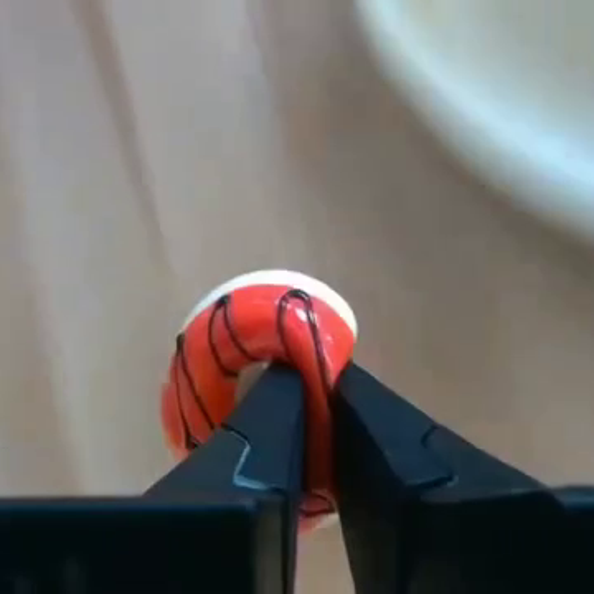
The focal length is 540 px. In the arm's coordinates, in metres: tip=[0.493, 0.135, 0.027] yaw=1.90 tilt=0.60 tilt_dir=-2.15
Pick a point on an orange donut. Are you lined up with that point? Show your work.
Orange donut: at (258, 355)
Spot straight below the gripper: (352, 383)
Error right in the picture ≈ -0.007 m
Error up in the picture ≈ 0.007 m
Picture right, in the arm's axes = (cos(yaw), sin(yaw)) = (cos(1.90), sin(1.90)) = (-0.323, 0.946)
Picture up, in the arm's axes = (-sin(yaw), cos(yaw)) = (-0.946, -0.323)
Move = error right × picture right + error up × picture up = -0.007 × (-0.323, 0.946) + 0.007 × (-0.946, -0.323) = (-0.004, -0.009) m
Target = tip + move = (0.493, 0.135) + (-0.004, -0.009) = (0.489, 0.126) m
Length of the move = √((-0.004)² + (-0.009)²) = 0.010 m
Lined up (within 0.02 m)? 0.010 < 0.02, so yes
